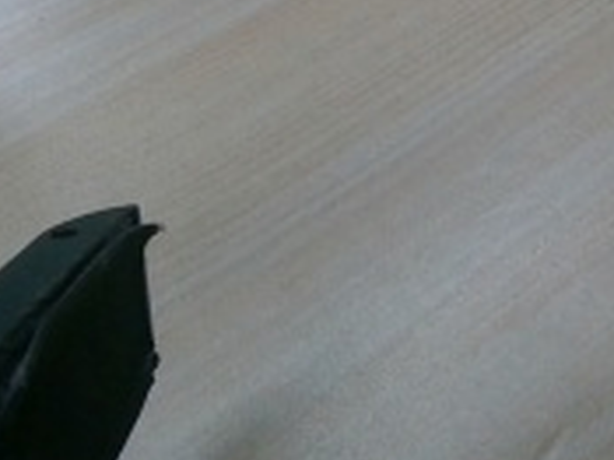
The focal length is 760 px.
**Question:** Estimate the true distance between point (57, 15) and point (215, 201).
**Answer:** 0.067 meters

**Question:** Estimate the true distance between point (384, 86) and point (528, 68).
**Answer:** 0.030 meters

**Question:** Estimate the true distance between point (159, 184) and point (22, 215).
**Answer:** 0.026 meters

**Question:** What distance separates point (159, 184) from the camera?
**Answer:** 0.149 meters

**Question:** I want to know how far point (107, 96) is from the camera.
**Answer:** 0.163 meters

